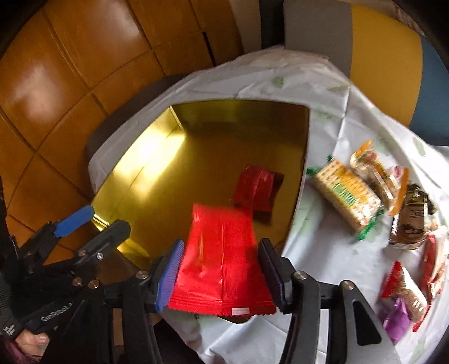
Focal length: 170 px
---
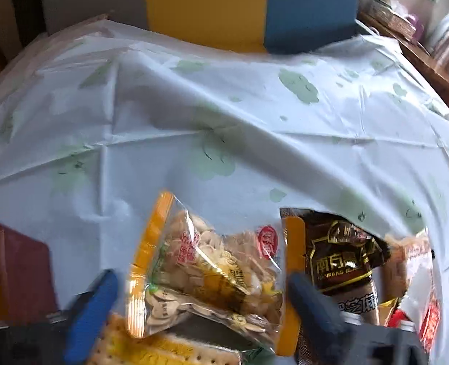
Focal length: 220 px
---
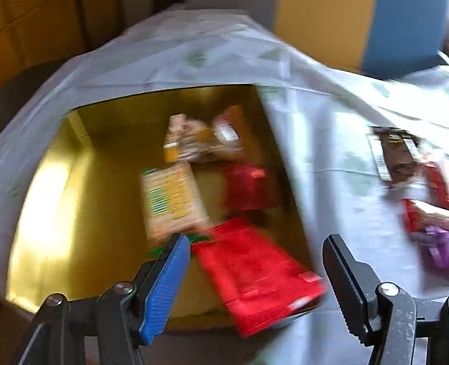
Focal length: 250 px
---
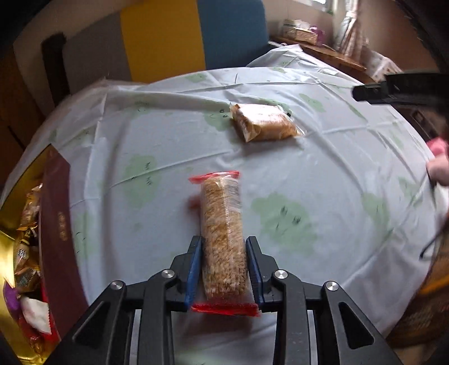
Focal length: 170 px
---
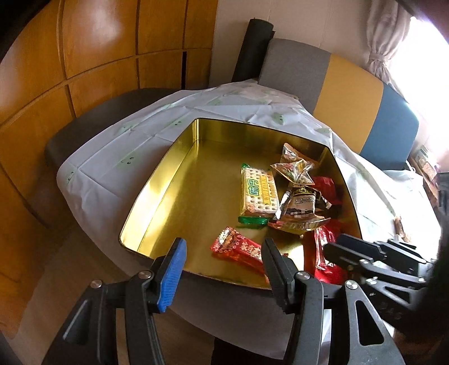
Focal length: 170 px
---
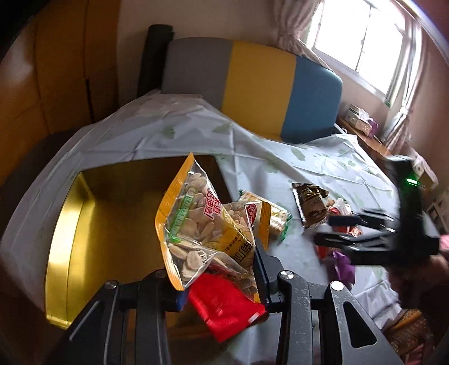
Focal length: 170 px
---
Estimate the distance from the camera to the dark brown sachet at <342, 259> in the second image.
around 10.7 centimetres
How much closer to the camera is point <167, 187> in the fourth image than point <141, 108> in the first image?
34.5 centimetres
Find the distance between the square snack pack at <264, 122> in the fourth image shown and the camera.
around 17.9 centimetres
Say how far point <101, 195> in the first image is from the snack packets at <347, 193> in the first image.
around 34.6 centimetres
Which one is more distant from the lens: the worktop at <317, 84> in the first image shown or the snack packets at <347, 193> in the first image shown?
the worktop
